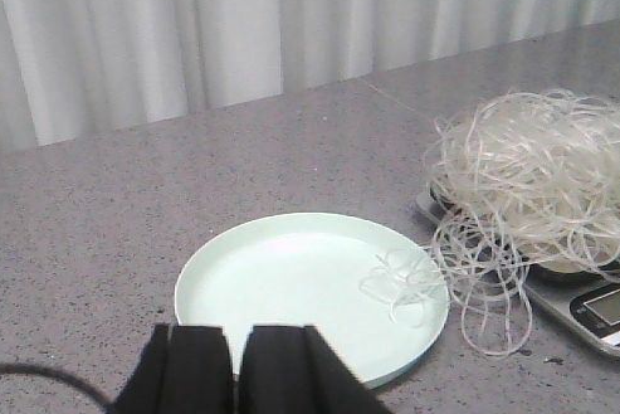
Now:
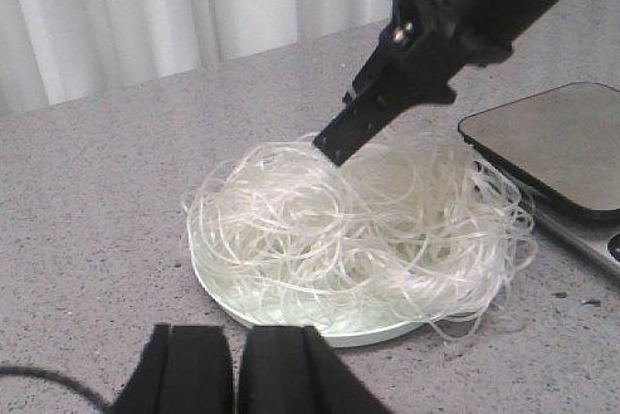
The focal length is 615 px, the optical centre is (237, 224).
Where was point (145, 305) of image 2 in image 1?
[127, 350]
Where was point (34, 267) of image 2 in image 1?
[19, 309]
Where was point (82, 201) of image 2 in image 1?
[68, 244]
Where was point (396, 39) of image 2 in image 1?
moved
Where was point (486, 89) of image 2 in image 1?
hidden
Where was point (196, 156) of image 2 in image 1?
[182, 202]
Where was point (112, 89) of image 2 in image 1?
[101, 133]
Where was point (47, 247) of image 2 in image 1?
[32, 289]
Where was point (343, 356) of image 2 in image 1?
hidden
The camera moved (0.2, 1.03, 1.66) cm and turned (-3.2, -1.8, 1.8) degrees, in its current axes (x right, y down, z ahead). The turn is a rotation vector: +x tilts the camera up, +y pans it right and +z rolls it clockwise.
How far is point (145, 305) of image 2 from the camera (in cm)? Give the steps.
Match in image 1: (127, 350)
Lens distortion: small
Without the rotation = (127, 350) rotated by (3.2, 1.8, -1.8) degrees = (151, 317)
Disparity in y = 317 - 305 = 12 px
Pixels from centre = 317 - 224 = 93 px
Depth = (focal length · move down - pixels from centre · move ahead) / disparity = (615 · 1.03 - 93 · 1.66) / 12 = (633.45 - 154.38) / 12 = 479.07 / 12 = 39.9 cm
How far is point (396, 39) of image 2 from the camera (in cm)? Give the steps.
Match in image 1: it moved, so can't triangulate
Depth by eye ≈ 27.3 cm
